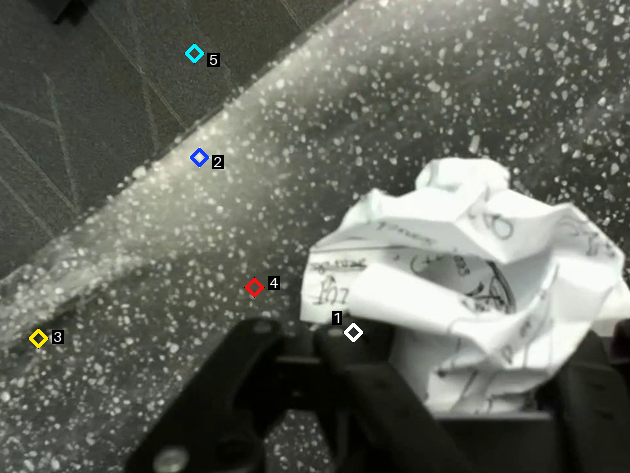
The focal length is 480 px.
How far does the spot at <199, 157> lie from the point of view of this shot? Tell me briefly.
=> Somewhere near 15.5 cm.
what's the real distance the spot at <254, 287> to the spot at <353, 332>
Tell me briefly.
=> Best guess: 5.5 cm.
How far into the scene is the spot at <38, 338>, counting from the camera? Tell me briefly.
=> Looks like 17.3 cm.
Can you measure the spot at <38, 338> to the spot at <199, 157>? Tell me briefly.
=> About 8.8 cm apart.
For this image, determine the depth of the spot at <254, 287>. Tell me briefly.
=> The camera is 16.4 cm from the spot at <254, 287>.
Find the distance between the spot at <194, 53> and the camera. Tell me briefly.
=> 95.1 cm.
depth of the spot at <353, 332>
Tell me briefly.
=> It's roughly 11.8 cm from the lens.
